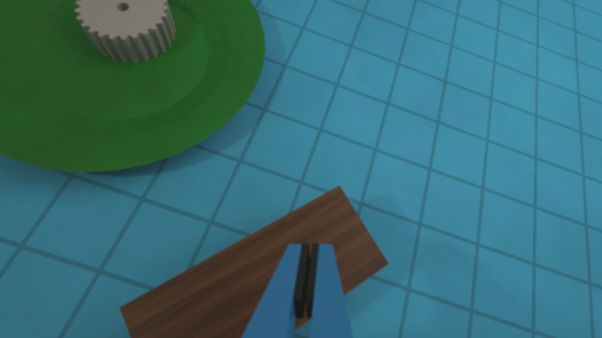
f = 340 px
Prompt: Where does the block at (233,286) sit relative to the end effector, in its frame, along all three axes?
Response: Left: 0.034 m, down: 0.035 m and forward: 0.017 m

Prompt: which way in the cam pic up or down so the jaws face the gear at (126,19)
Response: Up

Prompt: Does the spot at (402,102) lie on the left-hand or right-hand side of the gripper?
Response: Right

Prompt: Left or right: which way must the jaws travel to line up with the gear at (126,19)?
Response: Left

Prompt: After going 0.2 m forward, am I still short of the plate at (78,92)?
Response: No

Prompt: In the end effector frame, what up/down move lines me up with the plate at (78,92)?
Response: Up: 0.016 m

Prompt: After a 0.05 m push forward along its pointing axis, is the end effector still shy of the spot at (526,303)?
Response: Yes

